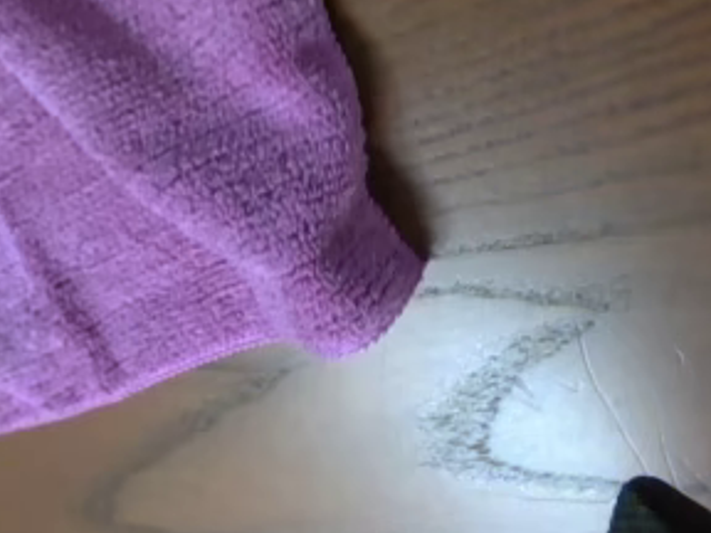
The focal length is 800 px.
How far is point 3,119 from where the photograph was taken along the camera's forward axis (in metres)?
0.221

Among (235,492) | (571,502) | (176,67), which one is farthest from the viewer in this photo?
(235,492)

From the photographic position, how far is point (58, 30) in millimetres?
196

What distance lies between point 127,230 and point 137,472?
0.296ft

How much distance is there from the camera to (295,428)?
0.773 feet

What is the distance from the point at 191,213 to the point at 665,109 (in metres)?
0.110

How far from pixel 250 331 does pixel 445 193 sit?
66 millimetres

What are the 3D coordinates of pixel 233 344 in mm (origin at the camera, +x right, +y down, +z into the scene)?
(-35, 22, 224)

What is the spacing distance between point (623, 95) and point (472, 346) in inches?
2.81

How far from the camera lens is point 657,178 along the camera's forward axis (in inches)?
7.00

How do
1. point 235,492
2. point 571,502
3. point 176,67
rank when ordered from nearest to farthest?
point 176,67, point 571,502, point 235,492

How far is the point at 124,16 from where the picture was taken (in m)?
0.195

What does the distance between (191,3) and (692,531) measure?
156mm

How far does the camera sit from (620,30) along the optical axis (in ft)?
0.553

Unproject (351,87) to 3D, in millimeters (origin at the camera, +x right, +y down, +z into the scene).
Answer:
(-1, -42, 186)

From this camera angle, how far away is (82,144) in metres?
0.204

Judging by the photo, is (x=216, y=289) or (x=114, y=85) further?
(x=216, y=289)

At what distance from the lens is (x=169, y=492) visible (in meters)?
0.262

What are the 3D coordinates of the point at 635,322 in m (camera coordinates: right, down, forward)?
(0.064, 0.013, 0.191)

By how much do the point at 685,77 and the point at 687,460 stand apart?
0.092 metres

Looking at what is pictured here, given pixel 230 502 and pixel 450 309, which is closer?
pixel 450 309

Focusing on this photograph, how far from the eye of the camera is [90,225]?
226mm

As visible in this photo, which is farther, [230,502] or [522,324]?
[230,502]
